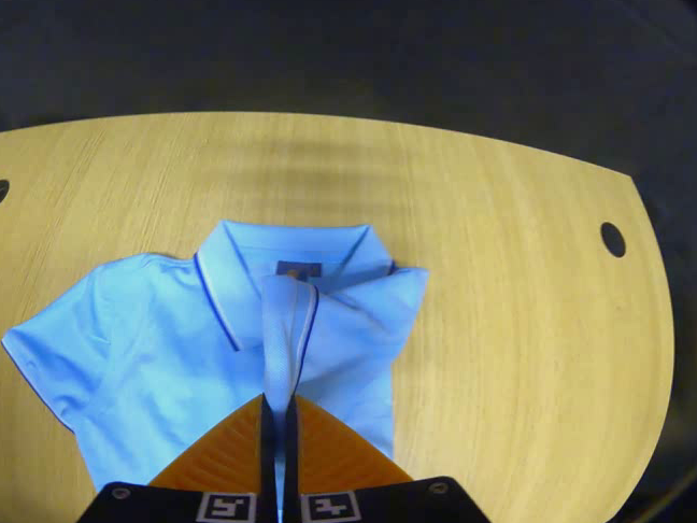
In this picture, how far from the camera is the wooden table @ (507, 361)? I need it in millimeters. 285 millimeters.
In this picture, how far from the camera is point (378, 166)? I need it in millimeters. 364 millimeters.
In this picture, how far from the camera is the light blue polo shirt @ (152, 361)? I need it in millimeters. 235 millimeters.
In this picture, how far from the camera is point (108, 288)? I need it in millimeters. 254 millimeters.
